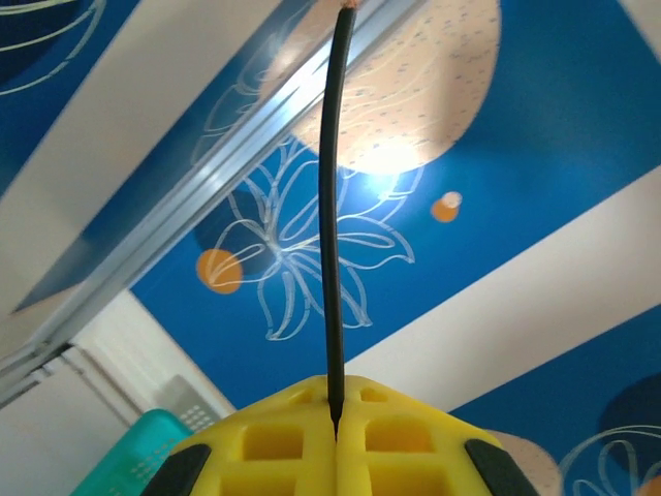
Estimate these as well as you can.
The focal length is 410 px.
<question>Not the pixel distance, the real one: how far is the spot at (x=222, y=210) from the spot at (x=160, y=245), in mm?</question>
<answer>around 91mm</answer>
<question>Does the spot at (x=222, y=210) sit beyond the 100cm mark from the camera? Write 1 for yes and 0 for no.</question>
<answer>0</answer>
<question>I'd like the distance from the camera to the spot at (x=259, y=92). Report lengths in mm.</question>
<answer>around 375mm</answer>
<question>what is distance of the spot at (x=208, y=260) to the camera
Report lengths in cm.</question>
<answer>around 50.9cm</answer>
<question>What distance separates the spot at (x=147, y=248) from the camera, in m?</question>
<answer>around 0.492m</answer>
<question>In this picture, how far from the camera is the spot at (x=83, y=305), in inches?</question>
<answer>around 21.3in</answer>
